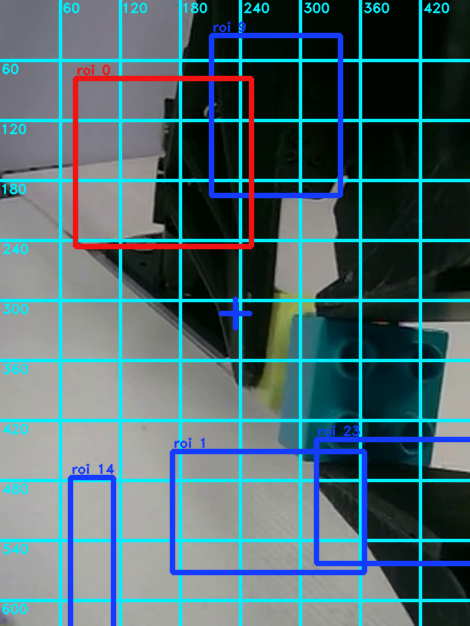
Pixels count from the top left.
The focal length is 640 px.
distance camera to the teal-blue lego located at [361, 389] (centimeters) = 13.4
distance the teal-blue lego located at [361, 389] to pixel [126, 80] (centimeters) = 73.1
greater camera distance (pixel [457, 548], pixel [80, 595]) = pixel [80, 595]
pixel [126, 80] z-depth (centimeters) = 78.7
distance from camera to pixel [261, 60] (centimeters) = 16.4
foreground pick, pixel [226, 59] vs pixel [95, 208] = pixel [226, 59]
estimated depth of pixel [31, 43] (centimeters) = 69.4
